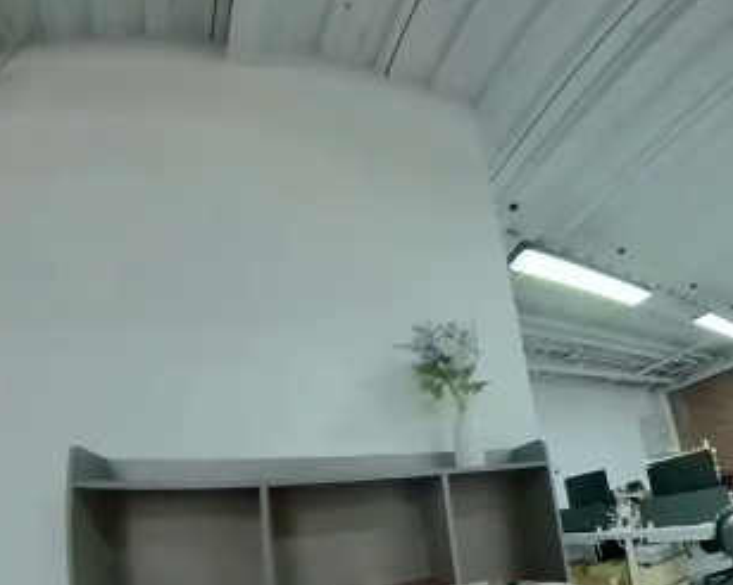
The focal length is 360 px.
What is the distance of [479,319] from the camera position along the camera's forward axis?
0.98 m

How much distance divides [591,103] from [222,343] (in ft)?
6.16

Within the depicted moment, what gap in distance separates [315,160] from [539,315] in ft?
8.57

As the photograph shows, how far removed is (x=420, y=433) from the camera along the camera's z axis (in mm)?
758

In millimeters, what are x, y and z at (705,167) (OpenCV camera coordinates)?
(1921, -961, 1634)

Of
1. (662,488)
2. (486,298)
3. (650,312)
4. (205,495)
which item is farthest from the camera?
(650,312)

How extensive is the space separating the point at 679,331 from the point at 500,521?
4.17 metres

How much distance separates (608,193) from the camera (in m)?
1.95

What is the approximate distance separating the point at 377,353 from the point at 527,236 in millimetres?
1966

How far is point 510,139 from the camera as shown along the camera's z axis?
1832mm

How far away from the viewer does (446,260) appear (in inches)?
41.83

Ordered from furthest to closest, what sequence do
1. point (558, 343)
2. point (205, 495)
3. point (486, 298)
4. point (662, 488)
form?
point (558, 343), point (662, 488), point (486, 298), point (205, 495)

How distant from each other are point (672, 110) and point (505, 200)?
107.4cm

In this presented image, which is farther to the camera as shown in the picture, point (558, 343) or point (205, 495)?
point (558, 343)

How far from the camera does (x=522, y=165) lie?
1956 mm

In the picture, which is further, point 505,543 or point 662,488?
point 662,488

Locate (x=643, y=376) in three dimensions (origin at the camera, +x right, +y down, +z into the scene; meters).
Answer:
(3.698, 0.960, 3.829)

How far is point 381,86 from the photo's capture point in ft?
5.00

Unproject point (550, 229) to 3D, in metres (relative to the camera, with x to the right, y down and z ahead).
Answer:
(1.213, -0.496, 2.331)

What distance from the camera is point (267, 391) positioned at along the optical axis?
0.75 meters

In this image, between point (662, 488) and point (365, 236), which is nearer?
point (365, 236)

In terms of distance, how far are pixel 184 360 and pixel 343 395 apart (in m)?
0.33

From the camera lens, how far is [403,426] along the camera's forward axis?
0.76m
